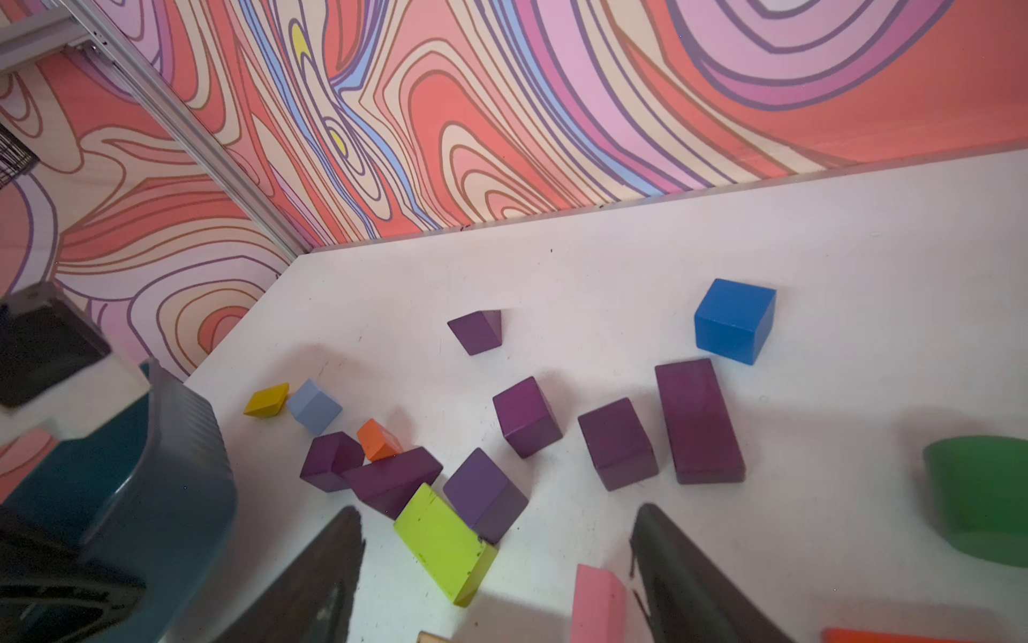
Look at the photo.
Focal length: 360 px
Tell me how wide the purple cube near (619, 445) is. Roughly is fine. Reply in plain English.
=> Looks like 0.03 m.
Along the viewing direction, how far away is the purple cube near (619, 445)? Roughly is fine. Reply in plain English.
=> About 0.18 m.
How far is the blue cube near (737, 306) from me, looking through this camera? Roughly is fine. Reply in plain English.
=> It's 0.20 m away.
